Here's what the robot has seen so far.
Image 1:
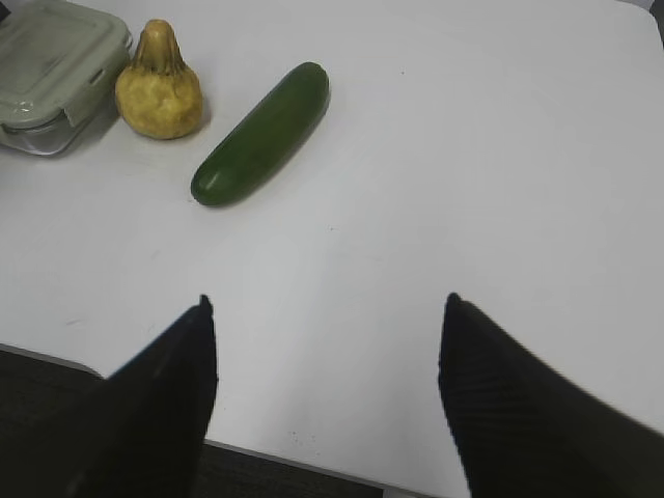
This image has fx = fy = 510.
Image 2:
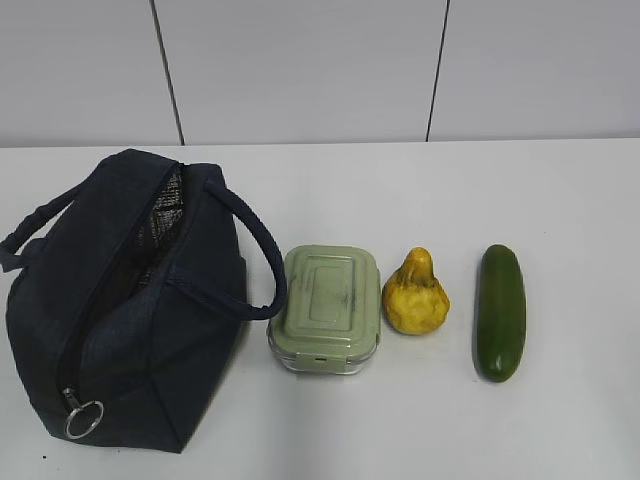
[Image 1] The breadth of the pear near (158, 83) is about 65 mm.
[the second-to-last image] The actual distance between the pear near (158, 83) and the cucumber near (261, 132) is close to 86 mm.
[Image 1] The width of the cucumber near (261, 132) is 49 mm.
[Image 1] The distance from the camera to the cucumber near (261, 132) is 407 mm.
